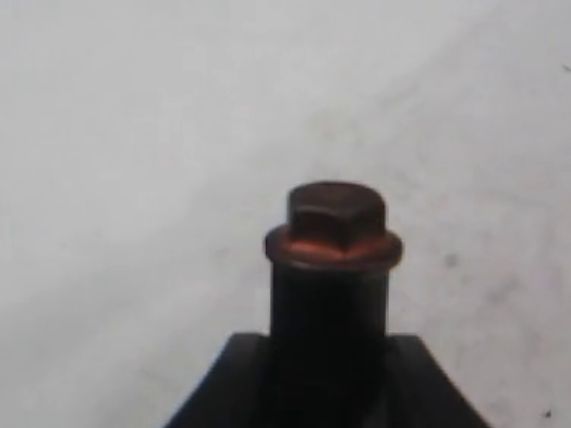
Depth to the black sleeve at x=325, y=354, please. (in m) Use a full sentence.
The black sleeve at x=325, y=354 has a depth from the camera of 0.11 m.
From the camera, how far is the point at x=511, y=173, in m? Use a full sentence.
Relative to the camera, the point at x=511, y=173 sits at a depth of 0.39 m.
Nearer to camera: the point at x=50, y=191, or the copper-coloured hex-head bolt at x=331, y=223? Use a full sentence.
Out of the point at x=50, y=191 and the copper-coloured hex-head bolt at x=331, y=223, closest to the camera is the copper-coloured hex-head bolt at x=331, y=223.
